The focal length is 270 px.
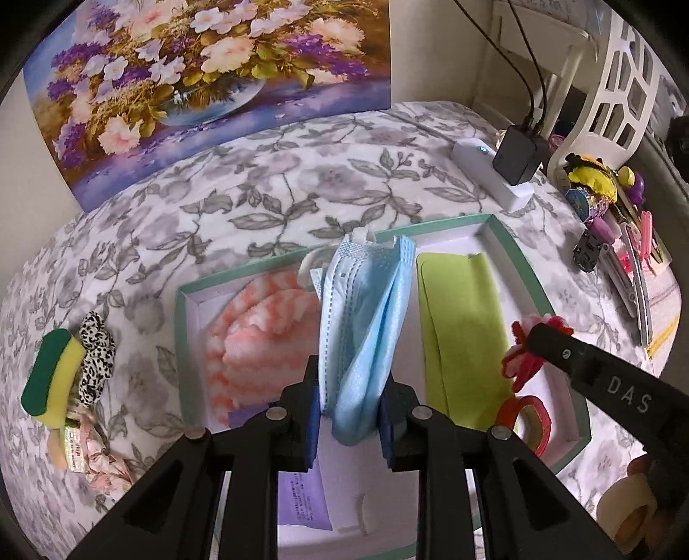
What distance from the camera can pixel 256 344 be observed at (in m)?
0.16

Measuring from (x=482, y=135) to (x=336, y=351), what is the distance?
1.458ft

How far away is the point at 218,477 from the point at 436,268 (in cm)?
21.3

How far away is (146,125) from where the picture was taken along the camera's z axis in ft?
0.81

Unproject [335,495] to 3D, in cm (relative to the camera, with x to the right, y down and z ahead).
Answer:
(-0.6, 13.7, 14.4)

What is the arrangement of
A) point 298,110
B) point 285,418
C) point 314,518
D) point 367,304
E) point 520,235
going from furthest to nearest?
point 298,110 → point 520,235 → point 314,518 → point 367,304 → point 285,418

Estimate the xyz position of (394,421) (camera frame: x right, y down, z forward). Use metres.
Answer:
(0.016, 0.039, 0.075)

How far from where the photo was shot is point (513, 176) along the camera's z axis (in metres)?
0.23

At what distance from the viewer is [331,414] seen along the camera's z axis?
0.10m

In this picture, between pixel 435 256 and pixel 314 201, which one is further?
pixel 314 201

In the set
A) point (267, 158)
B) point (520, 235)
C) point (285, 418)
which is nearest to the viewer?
point (285, 418)

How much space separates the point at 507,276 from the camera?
21.2 centimetres

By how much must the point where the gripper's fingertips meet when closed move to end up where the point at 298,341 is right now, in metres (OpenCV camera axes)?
(-0.027, -0.007, 0.027)

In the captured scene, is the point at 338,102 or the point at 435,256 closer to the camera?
the point at 435,256

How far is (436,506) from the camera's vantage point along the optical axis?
0.04 metres

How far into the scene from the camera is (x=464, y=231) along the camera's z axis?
0.743ft

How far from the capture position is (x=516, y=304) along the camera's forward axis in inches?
7.95

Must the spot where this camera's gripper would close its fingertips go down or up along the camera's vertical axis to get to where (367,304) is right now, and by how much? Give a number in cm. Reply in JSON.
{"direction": "up", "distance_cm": 3.1}

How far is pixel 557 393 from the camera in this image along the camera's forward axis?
16.1cm

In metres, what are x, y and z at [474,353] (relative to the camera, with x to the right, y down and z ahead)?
(0.100, 0.044, 0.180)

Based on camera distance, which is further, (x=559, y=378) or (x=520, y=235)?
(x=520, y=235)

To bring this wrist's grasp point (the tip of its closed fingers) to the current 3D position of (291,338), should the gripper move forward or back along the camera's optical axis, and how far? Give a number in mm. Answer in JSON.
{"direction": "forward", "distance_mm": 28}

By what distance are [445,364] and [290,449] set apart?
144 millimetres

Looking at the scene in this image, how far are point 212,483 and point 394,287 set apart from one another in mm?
89

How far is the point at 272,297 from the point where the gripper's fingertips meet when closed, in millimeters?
71

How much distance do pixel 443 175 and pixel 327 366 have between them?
0.28 metres

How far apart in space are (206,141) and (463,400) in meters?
0.46
